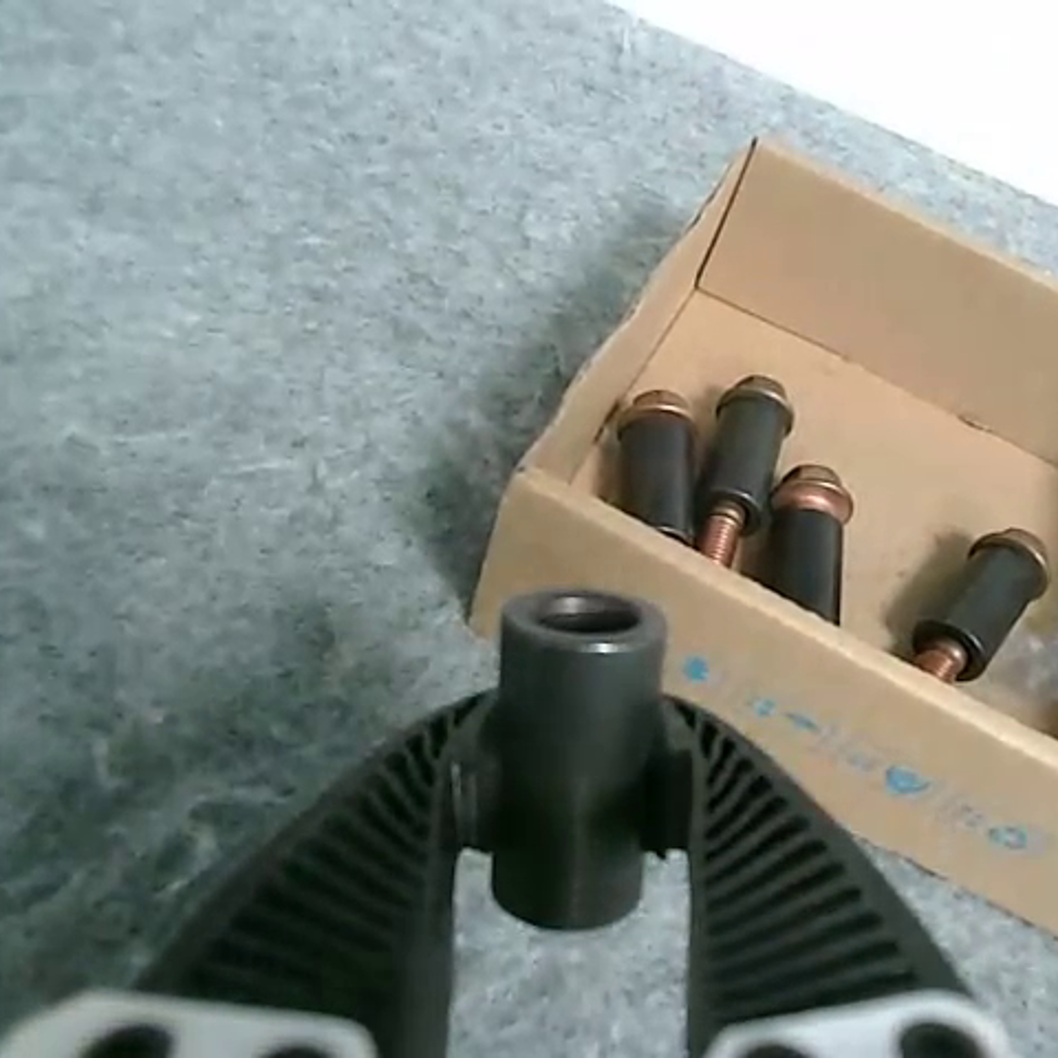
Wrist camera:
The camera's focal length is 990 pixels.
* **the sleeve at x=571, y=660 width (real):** 1.9 centimeters
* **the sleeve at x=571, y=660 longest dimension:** 3.9 centimeters
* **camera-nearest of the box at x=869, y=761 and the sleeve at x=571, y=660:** the sleeve
